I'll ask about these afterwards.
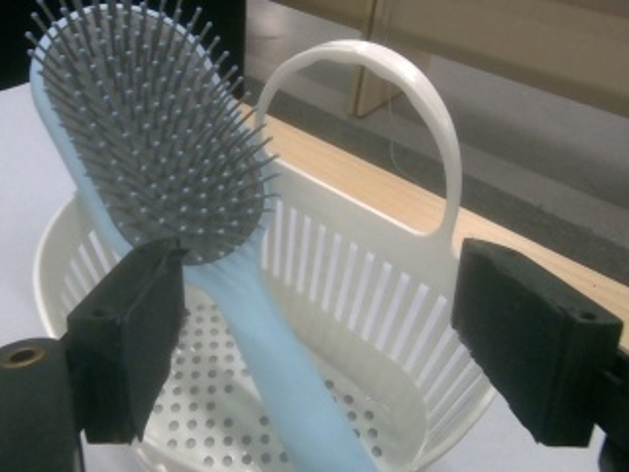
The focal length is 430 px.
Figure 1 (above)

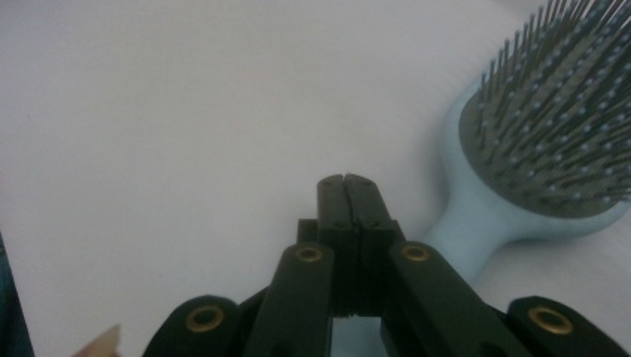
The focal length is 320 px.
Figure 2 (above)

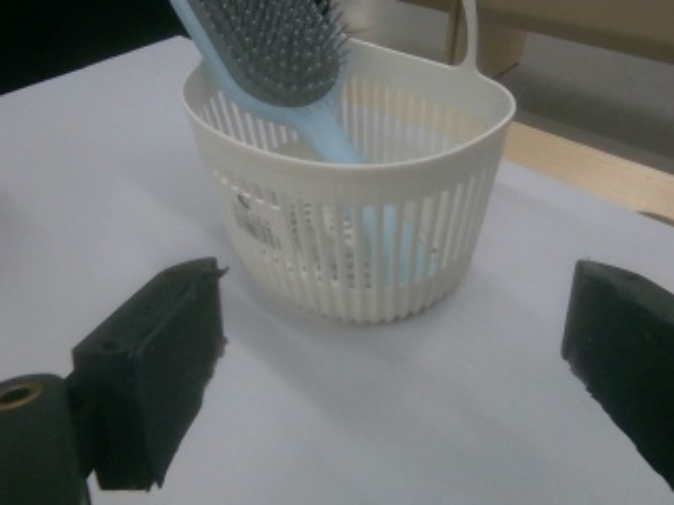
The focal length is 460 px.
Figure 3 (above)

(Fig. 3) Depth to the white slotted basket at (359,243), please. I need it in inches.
~7.6 inches.
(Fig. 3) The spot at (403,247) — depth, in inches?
~7.8 inches.
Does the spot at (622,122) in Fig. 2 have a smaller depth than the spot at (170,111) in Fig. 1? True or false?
True.
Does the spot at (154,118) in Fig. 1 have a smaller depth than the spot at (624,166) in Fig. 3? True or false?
True.
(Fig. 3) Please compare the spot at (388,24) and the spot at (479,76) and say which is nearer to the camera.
The spot at (479,76).
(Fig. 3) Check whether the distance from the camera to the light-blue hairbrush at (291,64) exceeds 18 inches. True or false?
False.
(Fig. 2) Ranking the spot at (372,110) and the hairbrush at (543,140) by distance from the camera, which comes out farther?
The spot at (372,110).
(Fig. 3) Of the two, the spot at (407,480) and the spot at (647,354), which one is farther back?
The spot at (407,480).
